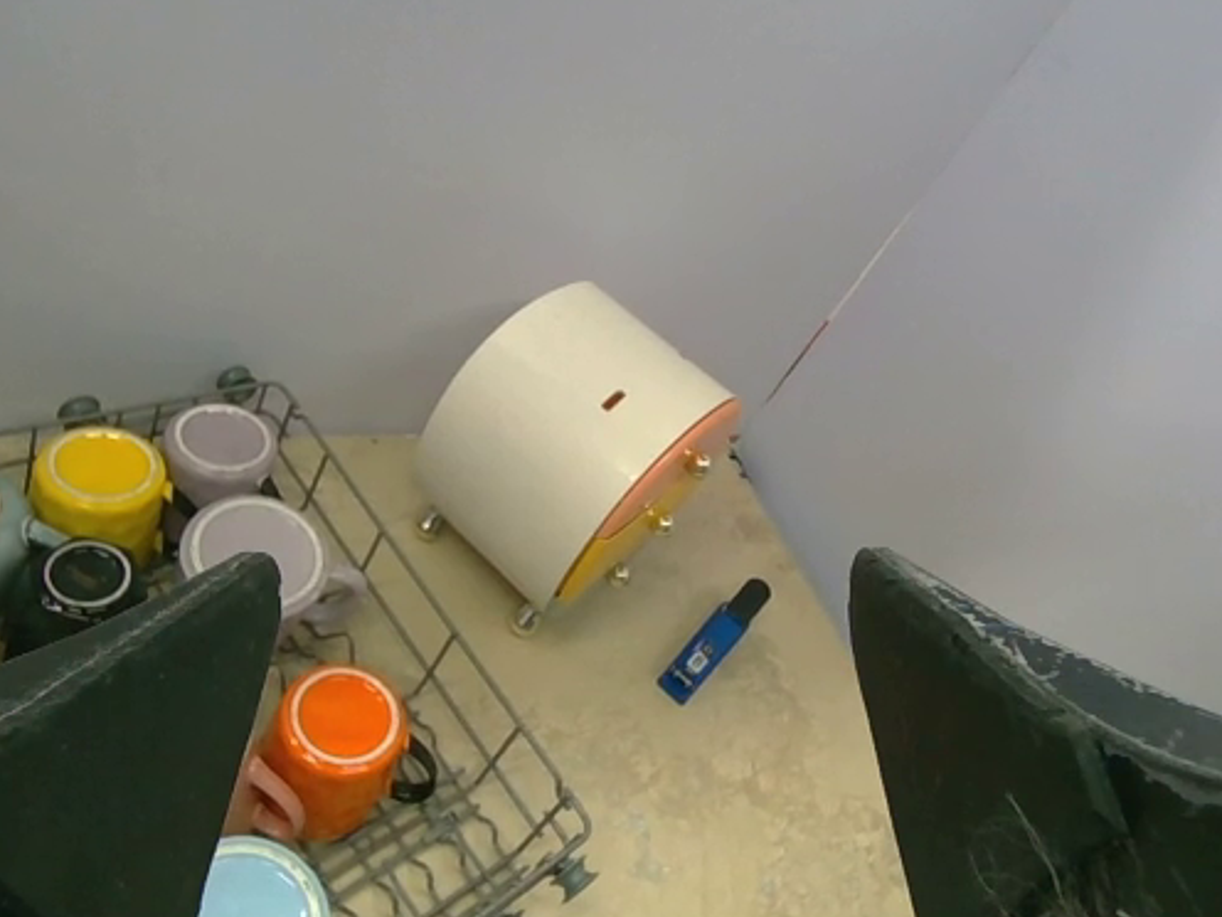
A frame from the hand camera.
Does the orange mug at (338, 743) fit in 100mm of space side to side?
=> Yes.
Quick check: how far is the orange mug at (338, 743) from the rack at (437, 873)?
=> 140mm.
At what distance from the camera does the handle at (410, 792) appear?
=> 666mm.
